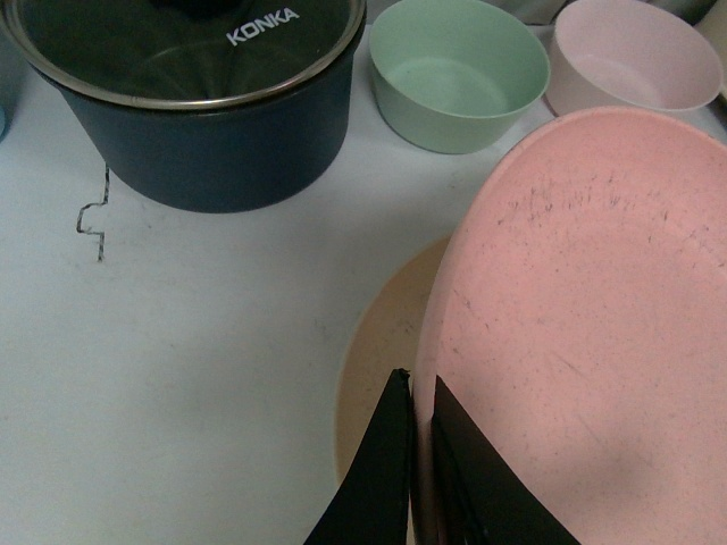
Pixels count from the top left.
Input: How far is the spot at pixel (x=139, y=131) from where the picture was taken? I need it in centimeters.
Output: 20.1 cm
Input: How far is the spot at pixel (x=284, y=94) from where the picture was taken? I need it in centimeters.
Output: 20.1 cm
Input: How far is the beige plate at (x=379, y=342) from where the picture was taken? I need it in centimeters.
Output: 21.2 cm
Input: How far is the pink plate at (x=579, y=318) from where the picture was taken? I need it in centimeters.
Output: 14.6 cm
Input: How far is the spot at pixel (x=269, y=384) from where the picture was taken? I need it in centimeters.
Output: 22.2 cm
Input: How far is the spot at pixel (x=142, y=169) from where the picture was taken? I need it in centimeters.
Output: 23.2 cm
